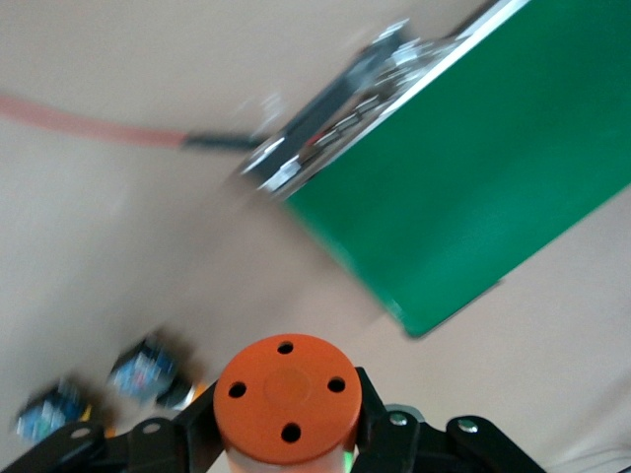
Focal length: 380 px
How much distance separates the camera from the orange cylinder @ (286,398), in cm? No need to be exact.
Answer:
12 cm.
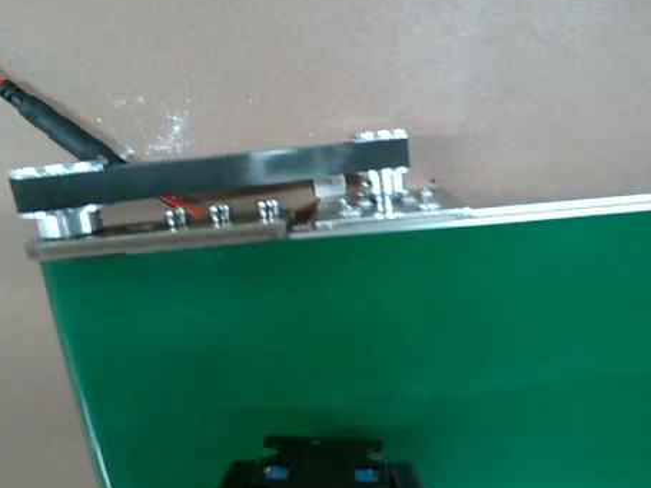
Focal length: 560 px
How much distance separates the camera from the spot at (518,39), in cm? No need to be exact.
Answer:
22 cm.
